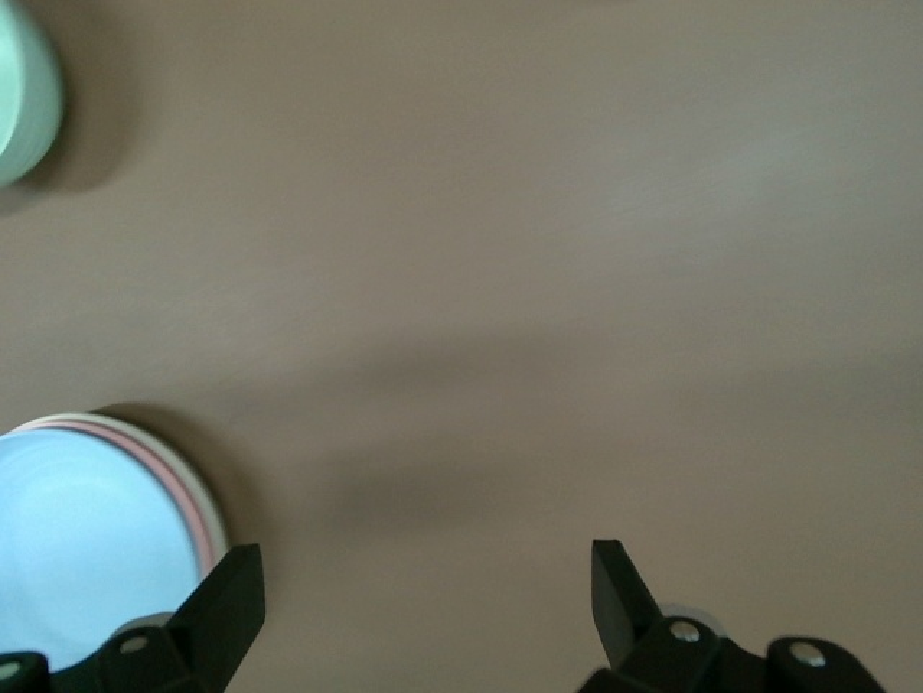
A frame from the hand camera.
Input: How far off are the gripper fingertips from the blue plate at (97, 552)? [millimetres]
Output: 324
